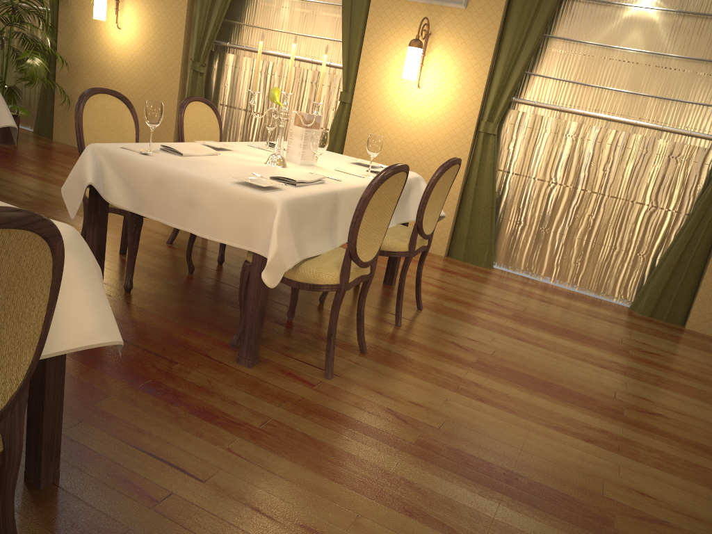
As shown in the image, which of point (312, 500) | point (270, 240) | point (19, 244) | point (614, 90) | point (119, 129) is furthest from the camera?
point (614, 90)

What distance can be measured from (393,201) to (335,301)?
524 mm

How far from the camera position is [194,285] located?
11.3ft

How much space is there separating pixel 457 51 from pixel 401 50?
467mm

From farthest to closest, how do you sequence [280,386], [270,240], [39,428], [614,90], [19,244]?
1. [614,90]
2. [280,386]
3. [270,240]
4. [39,428]
5. [19,244]

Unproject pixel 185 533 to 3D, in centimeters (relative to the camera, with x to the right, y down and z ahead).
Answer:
(-46, 72, 167)

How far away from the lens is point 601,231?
4.73 metres

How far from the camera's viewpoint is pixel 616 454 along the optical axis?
2.53 meters

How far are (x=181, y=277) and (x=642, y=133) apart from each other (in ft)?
11.3

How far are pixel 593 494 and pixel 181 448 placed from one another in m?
1.46

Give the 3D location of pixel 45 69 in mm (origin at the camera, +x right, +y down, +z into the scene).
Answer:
(-3349, -2134, 6651)

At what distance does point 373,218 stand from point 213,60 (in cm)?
403

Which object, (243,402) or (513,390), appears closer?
(243,402)

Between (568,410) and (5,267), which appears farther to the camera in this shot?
(568,410)

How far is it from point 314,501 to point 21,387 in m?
1.00

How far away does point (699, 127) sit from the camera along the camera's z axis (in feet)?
14.4

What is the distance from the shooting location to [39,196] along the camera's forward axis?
14.9 ft

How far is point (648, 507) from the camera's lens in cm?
221

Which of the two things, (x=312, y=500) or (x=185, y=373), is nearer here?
(x=312, y=500)

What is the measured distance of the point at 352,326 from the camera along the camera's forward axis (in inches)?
130

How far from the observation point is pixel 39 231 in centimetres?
106

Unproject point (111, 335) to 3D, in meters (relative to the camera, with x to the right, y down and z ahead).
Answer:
(-0.58, 0.16, 1.45)

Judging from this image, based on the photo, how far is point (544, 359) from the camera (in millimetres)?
3366
